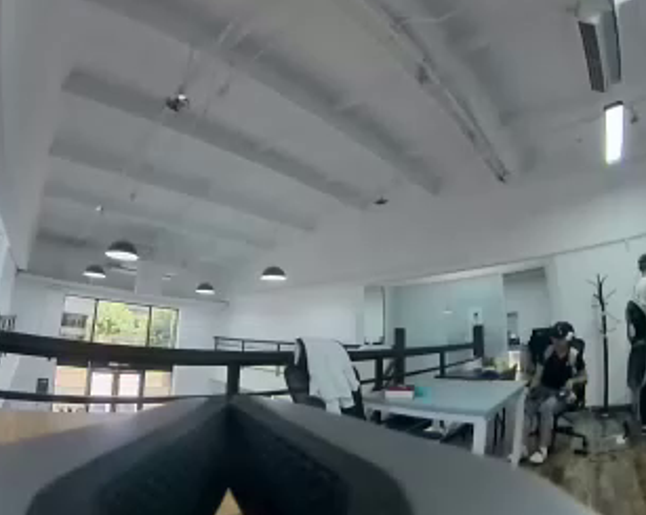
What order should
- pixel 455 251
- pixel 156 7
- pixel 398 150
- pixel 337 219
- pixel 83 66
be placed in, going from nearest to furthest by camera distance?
1. pixel 156 7
2. pixel 83 66
3. pixel 398 150
4. pixel 455 251
5. pixel 337 219

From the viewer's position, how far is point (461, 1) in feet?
6.61

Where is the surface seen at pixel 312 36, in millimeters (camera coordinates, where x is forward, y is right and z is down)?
(2427, 2, -1879)

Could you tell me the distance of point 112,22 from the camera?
1.92 m

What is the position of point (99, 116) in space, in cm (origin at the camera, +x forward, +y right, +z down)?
(300.4, -261.0, -174.9)

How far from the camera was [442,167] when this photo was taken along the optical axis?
466.2 cm

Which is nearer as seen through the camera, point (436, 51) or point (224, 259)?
point (436, 51)

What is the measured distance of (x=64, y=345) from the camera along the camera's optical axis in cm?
93.9

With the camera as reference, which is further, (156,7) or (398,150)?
(398,150)

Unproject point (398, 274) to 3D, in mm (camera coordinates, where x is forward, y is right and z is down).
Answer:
(5357, 1240, 274)

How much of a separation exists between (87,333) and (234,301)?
3.18m

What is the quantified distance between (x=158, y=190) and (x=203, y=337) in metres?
3.26

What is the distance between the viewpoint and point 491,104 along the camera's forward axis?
317.7 cm

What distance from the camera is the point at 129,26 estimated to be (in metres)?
2.01

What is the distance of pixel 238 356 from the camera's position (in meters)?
1.54

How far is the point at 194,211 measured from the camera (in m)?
5.48

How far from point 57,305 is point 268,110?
5161 mm

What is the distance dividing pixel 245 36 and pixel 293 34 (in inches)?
16.60

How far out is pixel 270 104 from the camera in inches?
130.09

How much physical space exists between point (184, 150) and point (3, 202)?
243.2cm

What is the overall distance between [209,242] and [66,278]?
3031mm

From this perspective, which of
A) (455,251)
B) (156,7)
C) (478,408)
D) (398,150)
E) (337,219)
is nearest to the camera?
(478,408)

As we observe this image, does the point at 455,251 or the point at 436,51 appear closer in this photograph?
the point at 436,51
